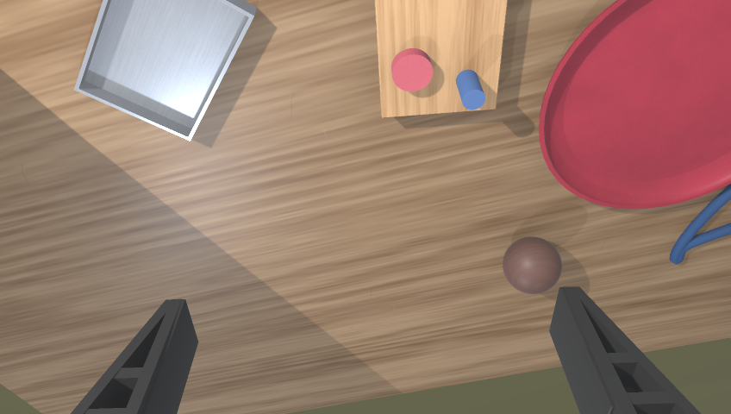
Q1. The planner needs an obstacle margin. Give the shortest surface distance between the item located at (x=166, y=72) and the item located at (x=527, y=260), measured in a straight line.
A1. Around 20.2 centimetres

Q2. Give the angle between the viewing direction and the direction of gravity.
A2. Around 42 degrees

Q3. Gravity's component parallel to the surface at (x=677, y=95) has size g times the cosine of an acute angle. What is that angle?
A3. Around 90 degrees

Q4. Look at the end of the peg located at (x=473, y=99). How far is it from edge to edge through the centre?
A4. Around 1.1 centimetres

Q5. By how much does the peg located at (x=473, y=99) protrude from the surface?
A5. Around 1.9 centimetres

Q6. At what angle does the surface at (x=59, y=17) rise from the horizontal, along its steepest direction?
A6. Around 0 degrees

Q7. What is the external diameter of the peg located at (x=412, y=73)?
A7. Around 1.9 centimetres

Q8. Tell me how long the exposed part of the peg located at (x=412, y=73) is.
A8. Around 0.6 centimetres

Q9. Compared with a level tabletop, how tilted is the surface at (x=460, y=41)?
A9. Around 0 degrees

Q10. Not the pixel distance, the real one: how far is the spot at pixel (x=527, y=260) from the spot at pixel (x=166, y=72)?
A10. Around 23.2 centimetres

